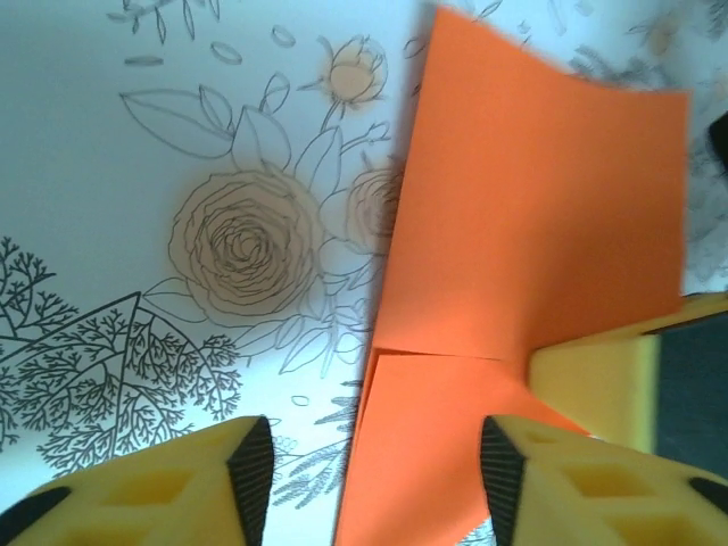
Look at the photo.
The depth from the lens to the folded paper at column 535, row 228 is 15 cm.
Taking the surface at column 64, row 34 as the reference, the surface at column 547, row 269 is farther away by 6 cm.
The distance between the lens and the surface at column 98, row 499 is 6 cm.
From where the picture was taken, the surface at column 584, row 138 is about 16 cm away.
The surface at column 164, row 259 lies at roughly 11 cm from the camera.
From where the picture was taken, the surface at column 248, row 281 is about 12 cm away.
